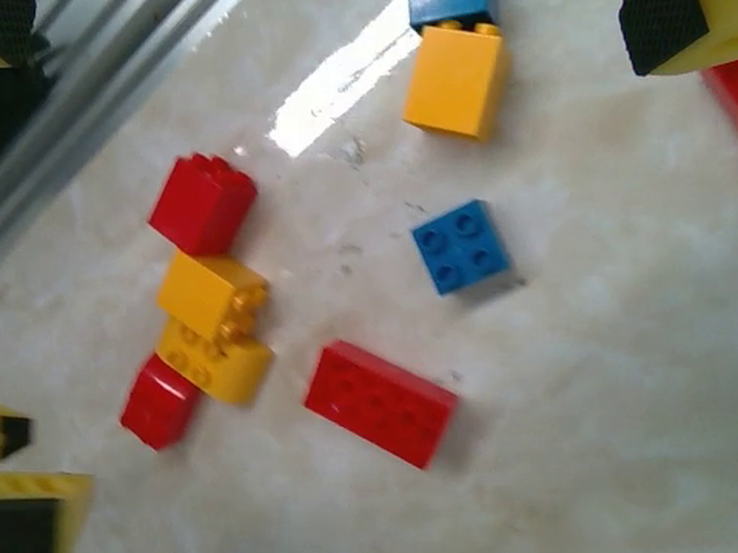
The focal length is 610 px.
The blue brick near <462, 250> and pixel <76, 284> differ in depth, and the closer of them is the blue brick near <462, 250>.
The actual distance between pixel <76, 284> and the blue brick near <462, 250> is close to 241 mm.
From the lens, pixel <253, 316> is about 311 mm away.
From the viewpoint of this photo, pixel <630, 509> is 261 mm away.
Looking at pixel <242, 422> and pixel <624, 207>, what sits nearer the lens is pixel <624, 207>.
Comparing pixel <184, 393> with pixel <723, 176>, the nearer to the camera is pixel <723, 176>.
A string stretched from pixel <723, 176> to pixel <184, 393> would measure 267 mm.
